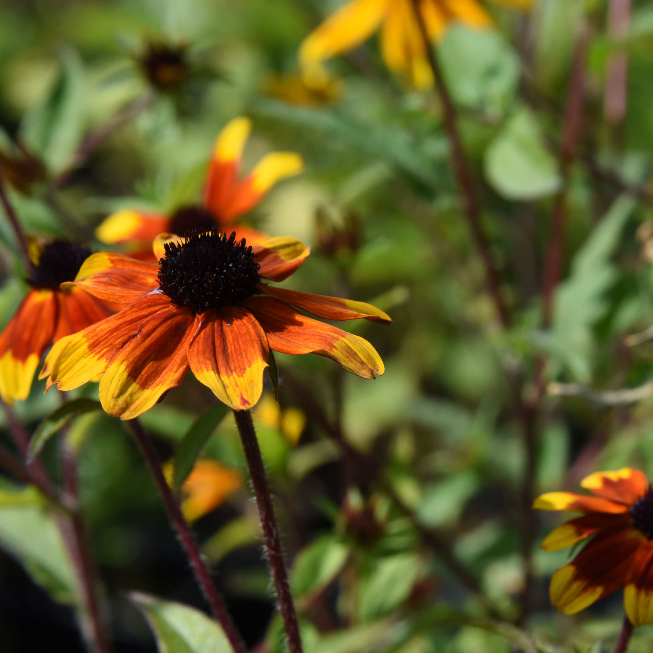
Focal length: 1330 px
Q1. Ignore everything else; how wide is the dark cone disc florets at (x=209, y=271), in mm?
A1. ~15 mm

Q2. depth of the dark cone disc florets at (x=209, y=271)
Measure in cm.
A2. ~20.0 cm

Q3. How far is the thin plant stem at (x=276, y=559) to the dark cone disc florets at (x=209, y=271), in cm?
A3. ~4.4 cm

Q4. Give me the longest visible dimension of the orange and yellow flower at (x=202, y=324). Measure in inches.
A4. ~1.9 in

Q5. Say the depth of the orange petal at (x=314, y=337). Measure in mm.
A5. ~188 mm

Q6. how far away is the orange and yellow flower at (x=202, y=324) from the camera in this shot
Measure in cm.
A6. ~19.7 cm

